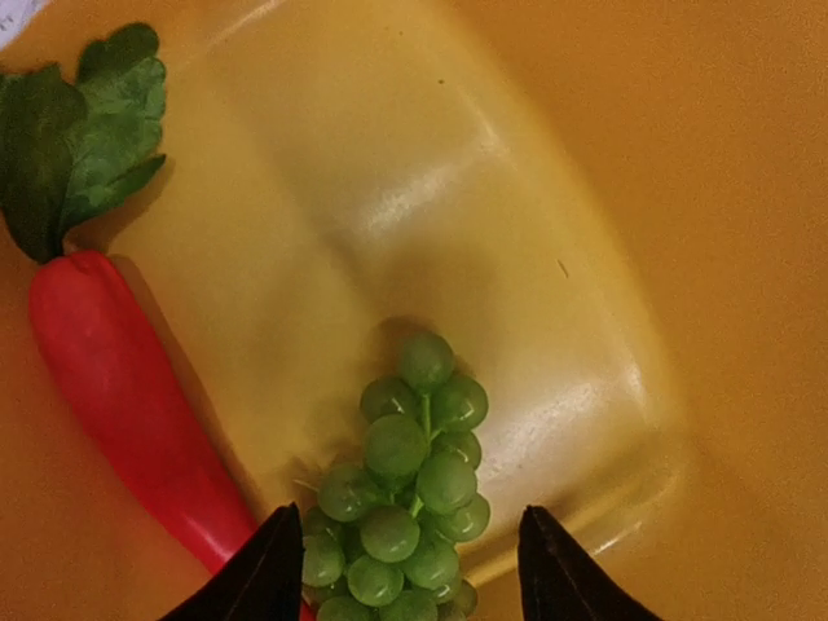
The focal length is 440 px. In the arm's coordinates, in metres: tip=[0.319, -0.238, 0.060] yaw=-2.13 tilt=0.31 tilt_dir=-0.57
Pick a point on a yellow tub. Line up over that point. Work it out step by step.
Yellow tub: at (578, 186)
Spot straight below the gripper: (411, 472)
Error right in the picture ≈ 0.056 m
Error up in the picture ≈ 0.084 m
Picture right, in the arm's axes = (cos(yaw), sin(yaw)) = (cos(-2.13), sin(-2.13)) = (-0.531, -0.848)
Picture up, in the arm's axes = (-sin(yaw), cos(yaw)) = (0.848, -0.531)
Move = error right * picture right + error up * picture up = 0.056 * (-0.531, -0.848) + 0.084 * (0.848, -0.531) = (0.041, -0.092) m
Goal = tip + move = (0.319, -0.238) + (0.041, -0.092) = (0.360, -0.330) m
Length of the move = sqrt(0.041^2 + (-0.092)^2) = 0.101 m
Lined up to begin with (within 0.02 m)? 0.101 >= 0.02, so no
